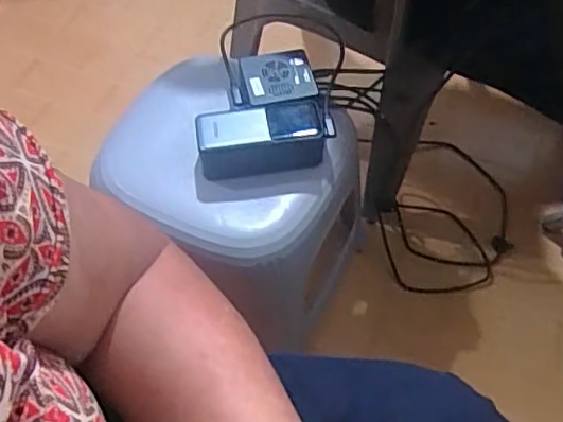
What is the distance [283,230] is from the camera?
2.053ft

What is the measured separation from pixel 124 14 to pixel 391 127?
0.663 m

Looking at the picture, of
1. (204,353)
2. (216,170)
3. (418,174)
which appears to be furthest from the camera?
(418,174)

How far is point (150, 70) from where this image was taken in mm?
1078

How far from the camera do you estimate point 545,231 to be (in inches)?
37.65

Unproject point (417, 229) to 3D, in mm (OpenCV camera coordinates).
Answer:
(206, 28, 952)

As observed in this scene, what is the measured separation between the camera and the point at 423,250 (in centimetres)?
93.4

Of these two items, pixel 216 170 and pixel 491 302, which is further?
pixel 491 302

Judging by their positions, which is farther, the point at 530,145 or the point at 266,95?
the point at 530,145

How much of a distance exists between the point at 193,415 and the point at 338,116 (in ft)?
1.591

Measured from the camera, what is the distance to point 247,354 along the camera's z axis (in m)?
0.299

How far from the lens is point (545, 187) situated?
39.88 inches

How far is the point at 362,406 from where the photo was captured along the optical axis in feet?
1.356

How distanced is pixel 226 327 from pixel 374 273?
0.635 m

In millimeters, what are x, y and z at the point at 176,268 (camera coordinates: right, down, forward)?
(-54, 30, 325)

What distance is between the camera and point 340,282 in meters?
0.918

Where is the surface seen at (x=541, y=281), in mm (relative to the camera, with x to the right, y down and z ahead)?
(382, 104, 916)

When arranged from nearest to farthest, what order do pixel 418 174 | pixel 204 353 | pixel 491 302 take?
pixel 204 353 < pixel 491 302 < pixel 418 174

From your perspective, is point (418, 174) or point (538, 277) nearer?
point (538, 277)

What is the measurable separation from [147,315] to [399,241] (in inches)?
26.98

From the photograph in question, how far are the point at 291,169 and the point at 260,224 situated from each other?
0.067m

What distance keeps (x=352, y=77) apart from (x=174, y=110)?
8.03 inches

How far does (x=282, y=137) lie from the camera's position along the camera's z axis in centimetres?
62.1
